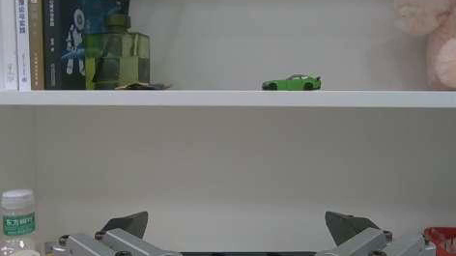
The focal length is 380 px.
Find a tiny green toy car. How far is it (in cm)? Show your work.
Pixel: (297, 82)
Opposite edges: (264, 82), (321, 82)
Span in pixels = 321 - 264 = 57 px
Physical span ≈ 7.9 cm
Depth = focal length × physical span / span in pixels = 380 × 7.9 / 57 = 52.7 cm
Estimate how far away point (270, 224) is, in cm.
70.0
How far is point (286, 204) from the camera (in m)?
0.693
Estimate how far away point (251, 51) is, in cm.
67.5
